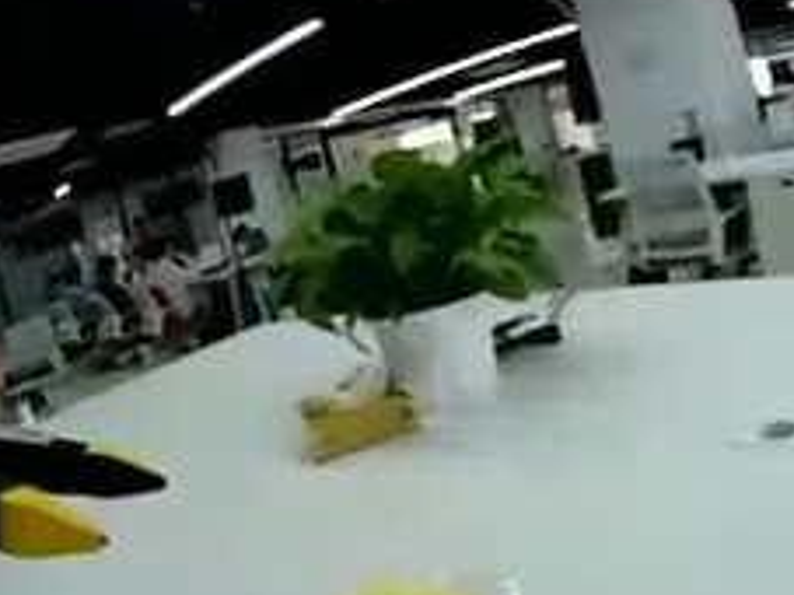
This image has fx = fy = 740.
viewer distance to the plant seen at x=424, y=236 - 853 mm.
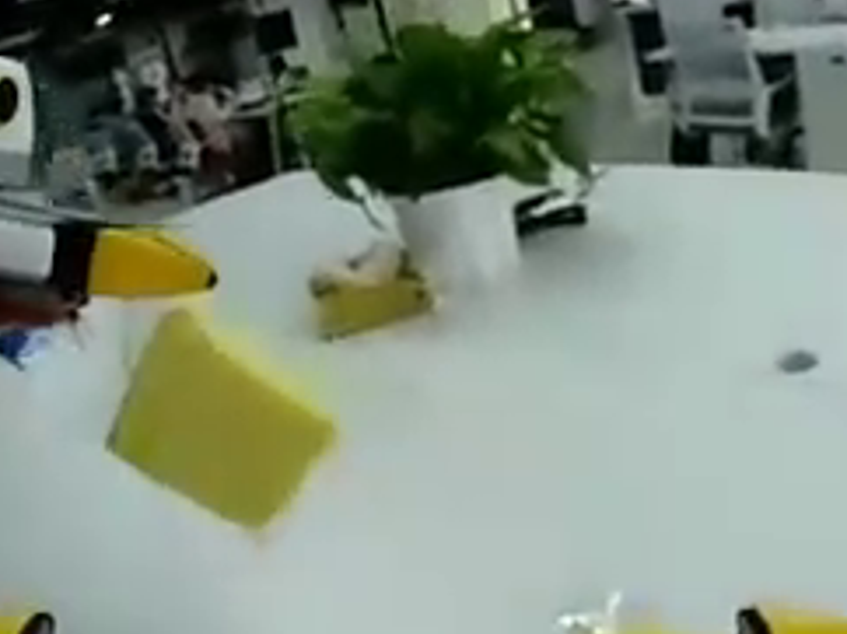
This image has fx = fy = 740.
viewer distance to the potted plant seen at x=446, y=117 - 806 mm.
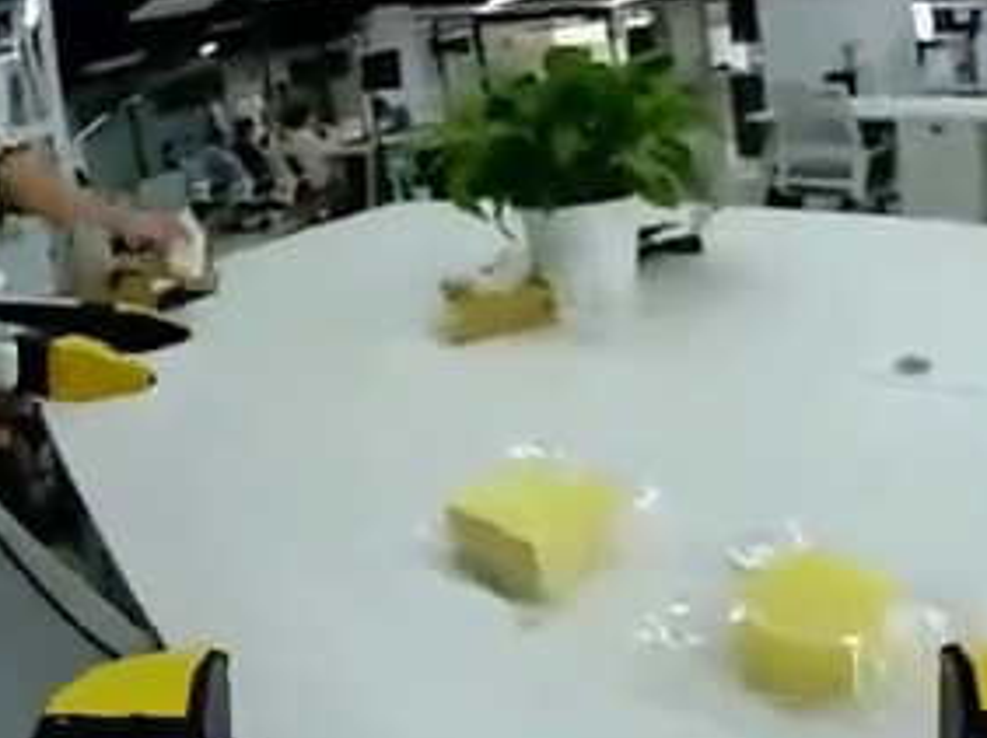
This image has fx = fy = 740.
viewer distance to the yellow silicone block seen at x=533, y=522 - 428 mm.
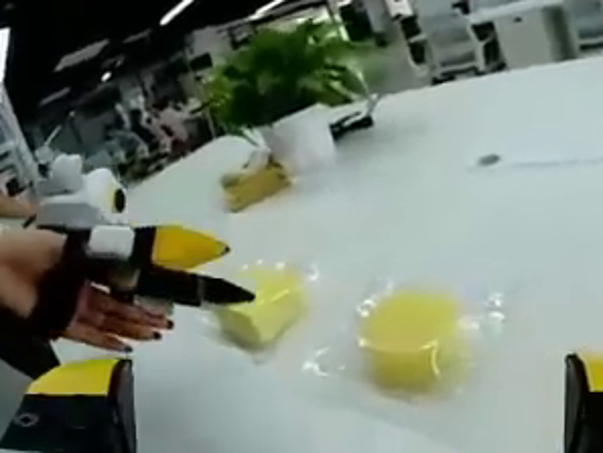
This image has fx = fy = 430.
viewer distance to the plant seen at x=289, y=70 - 859 mm.
